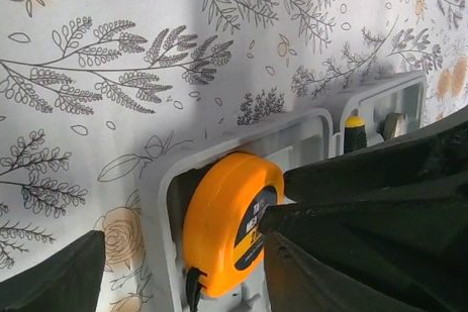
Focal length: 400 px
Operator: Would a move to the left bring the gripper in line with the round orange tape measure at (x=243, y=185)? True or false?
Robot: False
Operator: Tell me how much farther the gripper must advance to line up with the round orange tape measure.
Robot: Approx. 2.2 centimetres
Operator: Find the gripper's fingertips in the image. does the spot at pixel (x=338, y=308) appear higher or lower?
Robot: Lower
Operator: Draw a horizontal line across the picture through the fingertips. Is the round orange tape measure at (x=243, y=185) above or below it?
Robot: Above
